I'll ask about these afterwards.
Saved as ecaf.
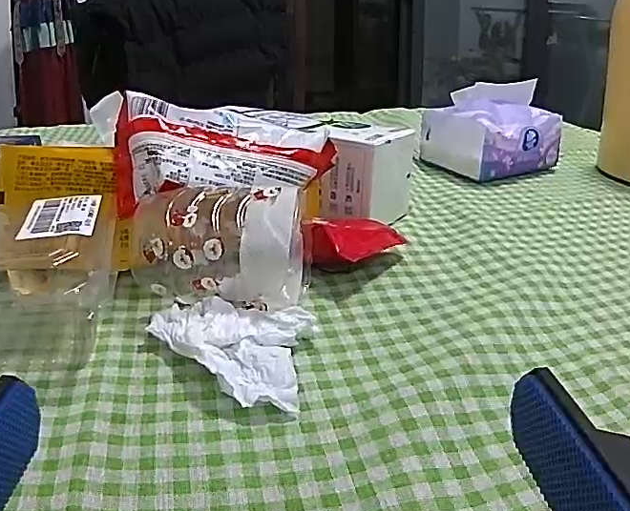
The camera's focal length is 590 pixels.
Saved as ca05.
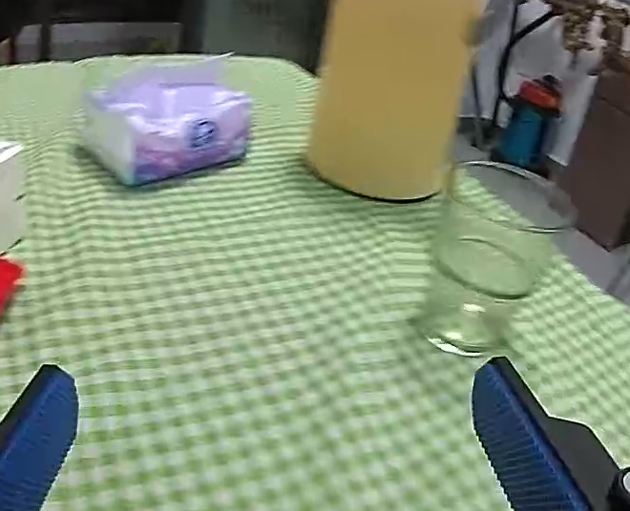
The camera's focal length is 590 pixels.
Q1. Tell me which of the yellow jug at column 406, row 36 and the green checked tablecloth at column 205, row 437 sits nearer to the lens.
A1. the green checked tablecloth

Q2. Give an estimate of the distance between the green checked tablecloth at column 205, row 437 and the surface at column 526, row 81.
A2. 264.1 centimetres

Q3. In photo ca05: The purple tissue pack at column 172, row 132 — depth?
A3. 47.2 centimetres

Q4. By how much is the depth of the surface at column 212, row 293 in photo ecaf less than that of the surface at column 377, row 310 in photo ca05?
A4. 8.7 centimetres

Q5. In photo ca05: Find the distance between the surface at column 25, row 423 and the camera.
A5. 8.8 centimetres

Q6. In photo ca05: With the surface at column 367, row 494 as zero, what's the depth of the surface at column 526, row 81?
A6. 226.9 centimetres

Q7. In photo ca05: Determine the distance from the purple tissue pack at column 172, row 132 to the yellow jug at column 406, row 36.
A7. 21.1 centimetres

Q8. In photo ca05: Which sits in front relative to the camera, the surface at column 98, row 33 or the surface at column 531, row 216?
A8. the surface at column 531, row 216

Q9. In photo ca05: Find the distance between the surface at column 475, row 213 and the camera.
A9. 33.1 centimetres

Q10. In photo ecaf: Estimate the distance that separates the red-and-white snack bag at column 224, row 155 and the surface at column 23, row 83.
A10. 172.5 centimetres

